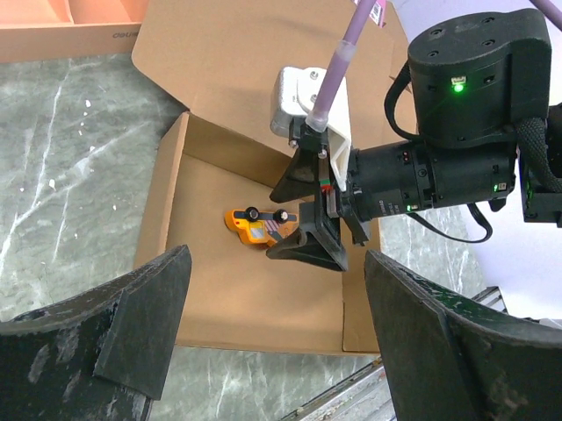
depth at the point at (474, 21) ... 8 in
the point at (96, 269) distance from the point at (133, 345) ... 8 in
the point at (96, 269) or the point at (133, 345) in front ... the point at (133, 345)
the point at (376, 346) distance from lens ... 15 in
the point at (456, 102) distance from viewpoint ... 8 in
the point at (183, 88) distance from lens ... 12 in
